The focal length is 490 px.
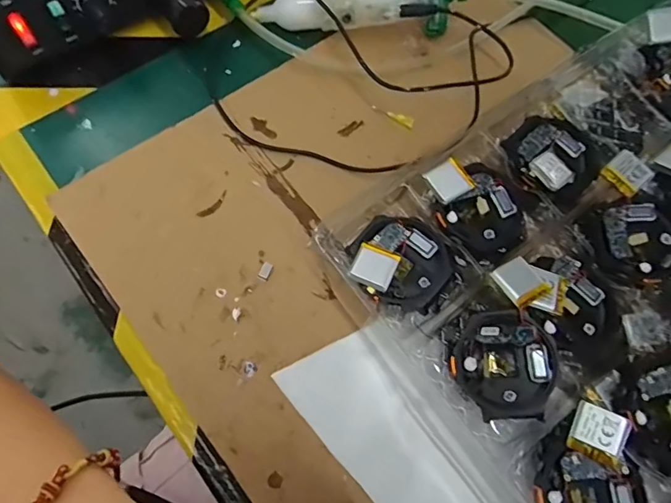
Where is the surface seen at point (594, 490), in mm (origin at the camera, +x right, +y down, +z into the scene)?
(122, 113, 229)

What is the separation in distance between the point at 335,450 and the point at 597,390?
0.14m

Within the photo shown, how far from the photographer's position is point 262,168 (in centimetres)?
31.4

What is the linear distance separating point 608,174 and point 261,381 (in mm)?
224

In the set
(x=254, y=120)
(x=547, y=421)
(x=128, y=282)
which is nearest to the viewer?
(x=547, y=421)

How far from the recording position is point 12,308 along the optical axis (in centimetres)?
100.8

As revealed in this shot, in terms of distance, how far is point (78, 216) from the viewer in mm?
292

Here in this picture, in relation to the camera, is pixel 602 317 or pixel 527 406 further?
pixel 602 317

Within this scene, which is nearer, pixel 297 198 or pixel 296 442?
pixel 296 442

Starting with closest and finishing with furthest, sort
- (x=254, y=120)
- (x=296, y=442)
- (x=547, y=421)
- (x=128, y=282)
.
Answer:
(x=547, y=421) → (x=296, y=442) → (x=128, y=282) → (x=254, y=120)

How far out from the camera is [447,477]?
24.8cm

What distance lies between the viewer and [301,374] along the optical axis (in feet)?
0.87

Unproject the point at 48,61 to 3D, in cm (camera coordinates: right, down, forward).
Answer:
(-19.5, -12.9, 33.2)

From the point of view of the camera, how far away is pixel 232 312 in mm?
277

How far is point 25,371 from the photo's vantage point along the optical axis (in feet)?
3.21

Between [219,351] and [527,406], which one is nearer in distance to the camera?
[527,406]

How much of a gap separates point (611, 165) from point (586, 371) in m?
0.12

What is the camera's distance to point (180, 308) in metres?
0.28

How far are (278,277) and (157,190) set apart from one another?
0.314ft

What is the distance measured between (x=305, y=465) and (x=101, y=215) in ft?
0.62

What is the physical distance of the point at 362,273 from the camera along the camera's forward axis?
0.803 feet

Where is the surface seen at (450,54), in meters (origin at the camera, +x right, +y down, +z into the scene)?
(0.084, -0.143, 0.354)

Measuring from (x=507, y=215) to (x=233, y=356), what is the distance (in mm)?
173
